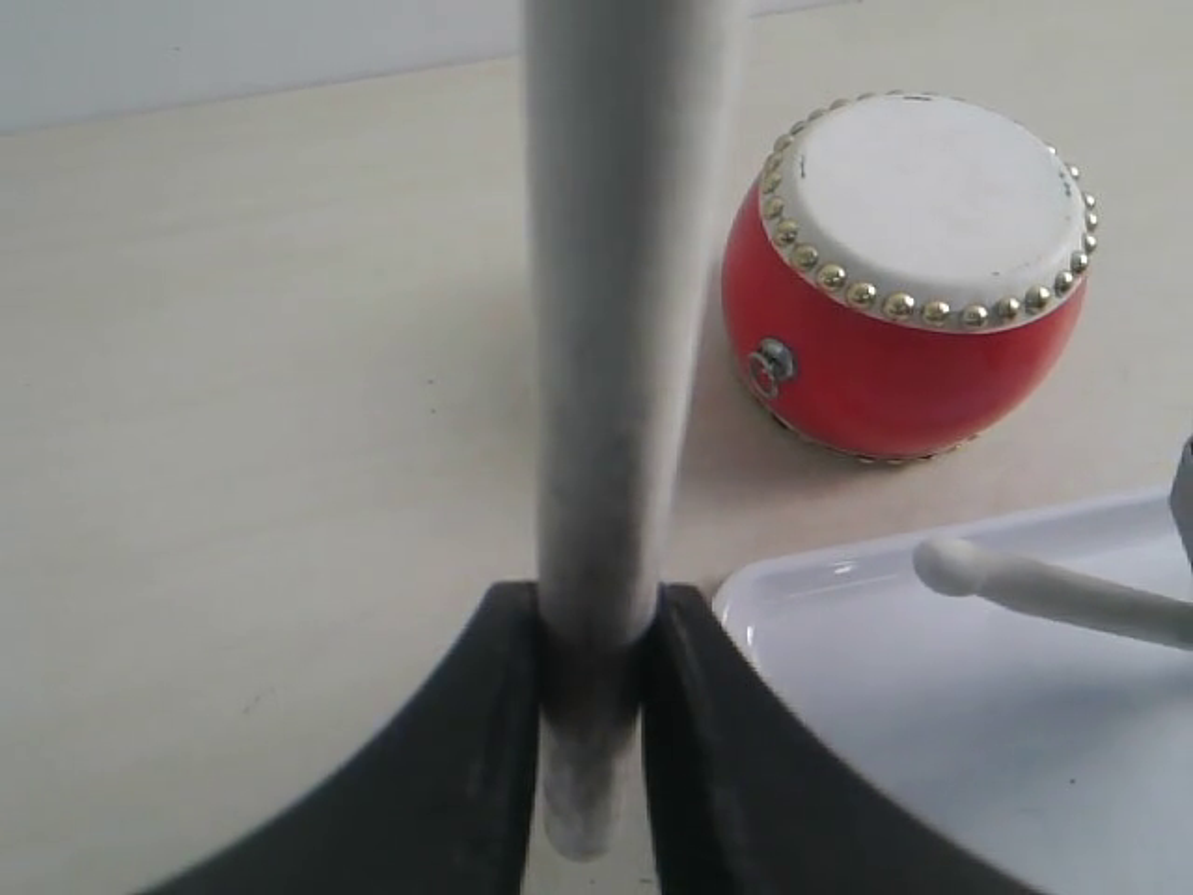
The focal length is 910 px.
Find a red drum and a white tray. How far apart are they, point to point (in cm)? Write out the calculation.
Red drum: at (914, 243), depth ≈ 33.6 cm
White tray: at (1033, 737), depth ≈ 33.6 cm
Gap across the image ≈ 18.4 cm
Depth gap = 33.6 − 33.6 = 0.0 cm
Straight-line distance = √(gap across the image² + depth gap²) = √(18.4² + 0.0²) = 18.4 cm
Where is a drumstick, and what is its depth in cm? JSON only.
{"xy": [627, 75], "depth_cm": 5.8}
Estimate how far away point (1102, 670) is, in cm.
35.1
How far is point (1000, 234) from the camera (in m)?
0.338
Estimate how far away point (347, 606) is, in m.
0.365
